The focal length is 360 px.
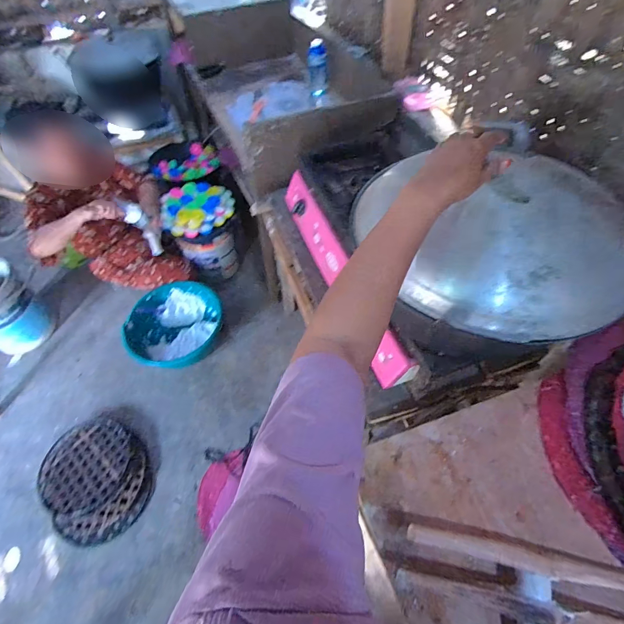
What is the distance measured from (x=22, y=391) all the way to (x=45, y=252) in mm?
792

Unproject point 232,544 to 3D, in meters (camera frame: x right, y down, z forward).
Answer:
(-0.043, 0.124, 0.194)

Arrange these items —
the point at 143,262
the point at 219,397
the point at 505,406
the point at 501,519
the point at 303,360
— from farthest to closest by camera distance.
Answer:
1. the point at 143,262
2. the point at 219,397
3. the point at 505,406
4. the point at 501,519
5. the point at 303,360

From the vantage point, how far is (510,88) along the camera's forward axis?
39.62 inches

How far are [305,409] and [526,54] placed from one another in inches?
44.53

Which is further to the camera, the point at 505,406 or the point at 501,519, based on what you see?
the point at 505,406

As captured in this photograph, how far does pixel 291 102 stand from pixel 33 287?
4.679ft

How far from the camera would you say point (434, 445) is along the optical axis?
1.734ft

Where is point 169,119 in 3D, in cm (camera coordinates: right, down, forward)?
(-91.9, -123.5, 223.5)

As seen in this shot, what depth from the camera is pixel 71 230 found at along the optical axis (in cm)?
123.6

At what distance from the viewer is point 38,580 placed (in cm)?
118.5

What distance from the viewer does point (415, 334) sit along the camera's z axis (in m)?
0.69

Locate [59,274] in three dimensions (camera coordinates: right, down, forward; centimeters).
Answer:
(-126.4, -19.1, 175.7)

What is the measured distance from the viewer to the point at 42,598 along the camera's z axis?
1.17 meters

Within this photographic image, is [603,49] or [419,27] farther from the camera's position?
[419,27]

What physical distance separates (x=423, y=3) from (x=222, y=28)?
1.00 meters

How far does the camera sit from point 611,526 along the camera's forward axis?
471mm

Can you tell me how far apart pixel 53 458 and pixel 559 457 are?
5.297 feet

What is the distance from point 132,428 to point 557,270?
1510 millimetres

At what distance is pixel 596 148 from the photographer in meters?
0.84

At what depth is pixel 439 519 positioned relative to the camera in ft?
1.57

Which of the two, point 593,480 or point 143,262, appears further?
point 143,262

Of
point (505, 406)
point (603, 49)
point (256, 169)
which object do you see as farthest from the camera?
point (256, 169)
